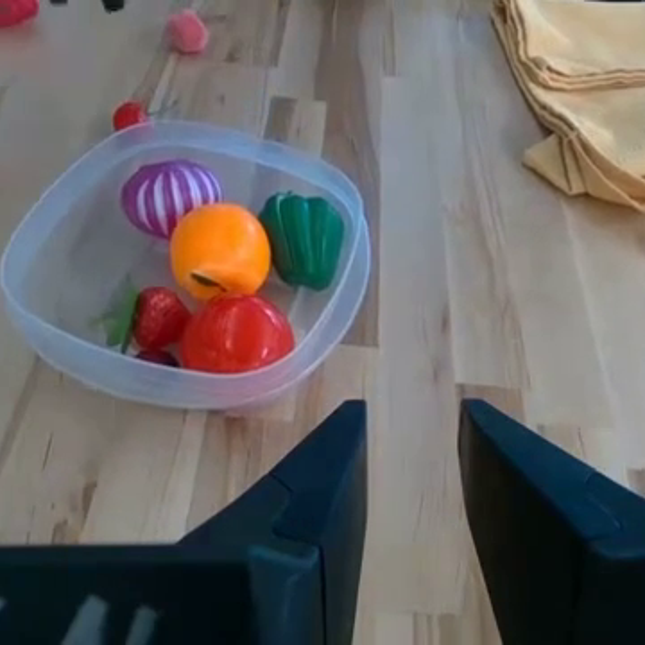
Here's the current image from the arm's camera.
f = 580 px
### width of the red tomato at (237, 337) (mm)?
52 mm.

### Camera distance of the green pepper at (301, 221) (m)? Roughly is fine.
0.32 m.

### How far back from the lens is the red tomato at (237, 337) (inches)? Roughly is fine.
11 in.

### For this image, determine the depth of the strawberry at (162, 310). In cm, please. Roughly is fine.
29 cm.

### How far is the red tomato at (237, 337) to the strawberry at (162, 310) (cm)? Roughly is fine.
5 cm.

